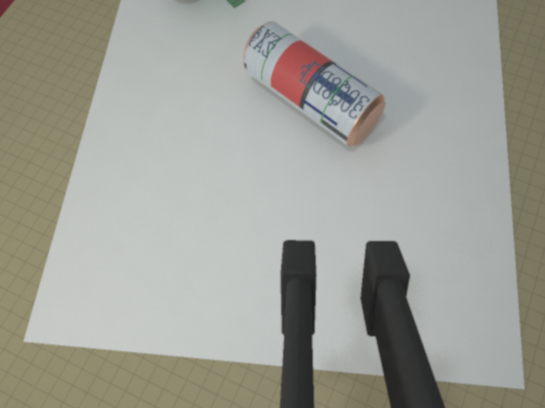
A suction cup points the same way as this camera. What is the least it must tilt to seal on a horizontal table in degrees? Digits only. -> 22
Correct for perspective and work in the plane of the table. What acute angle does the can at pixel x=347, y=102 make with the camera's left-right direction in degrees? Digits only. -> 42
